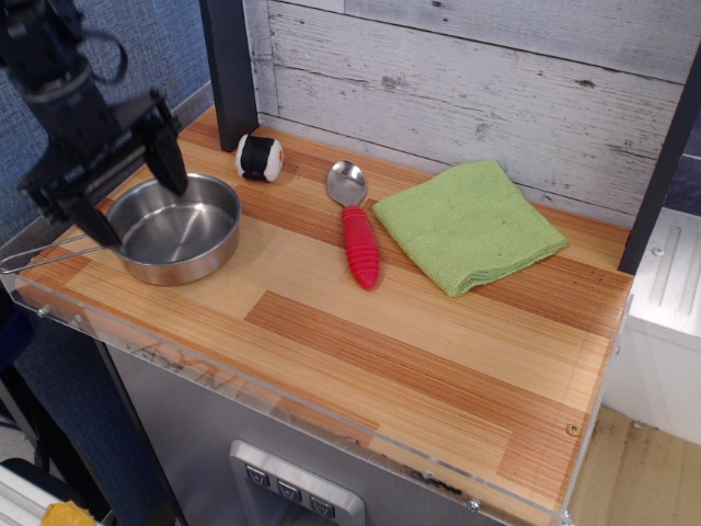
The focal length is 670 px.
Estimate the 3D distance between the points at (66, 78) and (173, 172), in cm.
9.5
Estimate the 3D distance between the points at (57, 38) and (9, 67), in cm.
2.8
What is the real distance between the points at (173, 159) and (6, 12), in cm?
12.2
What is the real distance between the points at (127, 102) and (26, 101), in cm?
6.7
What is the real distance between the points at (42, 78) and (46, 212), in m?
0.079
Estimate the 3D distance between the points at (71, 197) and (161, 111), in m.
0.077
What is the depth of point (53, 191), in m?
0.383
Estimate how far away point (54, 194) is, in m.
0.381
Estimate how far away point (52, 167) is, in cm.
37.9
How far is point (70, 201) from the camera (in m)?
0.381
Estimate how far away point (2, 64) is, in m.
0.342
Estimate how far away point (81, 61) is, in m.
0.355
